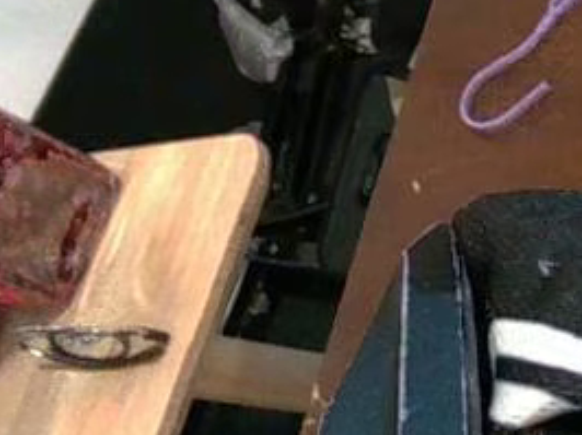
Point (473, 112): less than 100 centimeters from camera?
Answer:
Yes.
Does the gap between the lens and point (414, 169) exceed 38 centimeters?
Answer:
Yes.
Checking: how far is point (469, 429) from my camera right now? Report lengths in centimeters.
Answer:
6.9
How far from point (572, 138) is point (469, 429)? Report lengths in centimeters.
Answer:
37.4
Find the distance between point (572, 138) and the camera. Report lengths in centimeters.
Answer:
41.9
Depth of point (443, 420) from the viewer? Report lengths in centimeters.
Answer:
7.0
